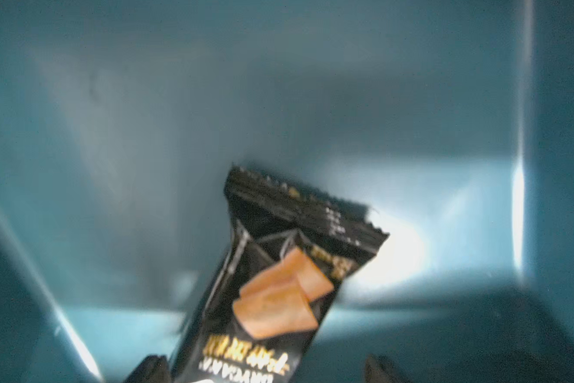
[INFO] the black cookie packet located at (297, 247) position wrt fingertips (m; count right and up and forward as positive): [0.014, 0.029, 0.018]
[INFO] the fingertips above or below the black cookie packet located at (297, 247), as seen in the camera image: below
